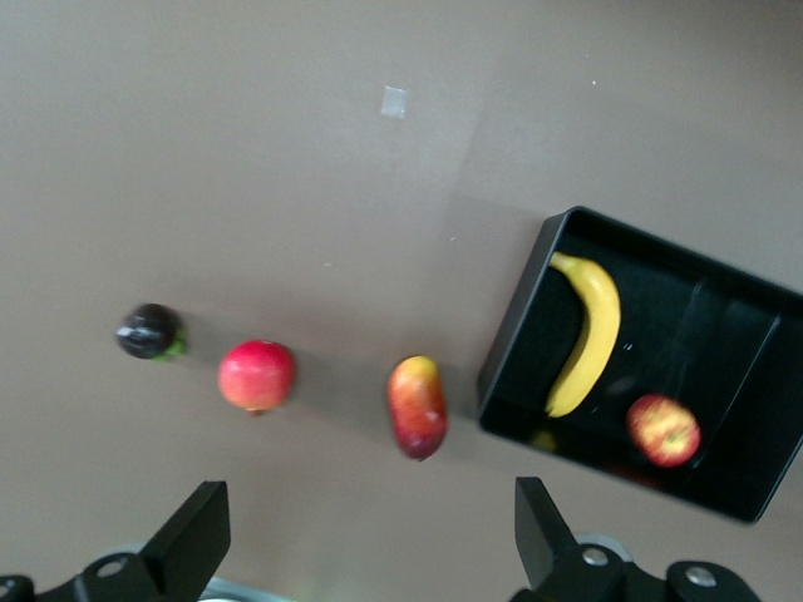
the banana distance from fingertips = 42.9 centimeters
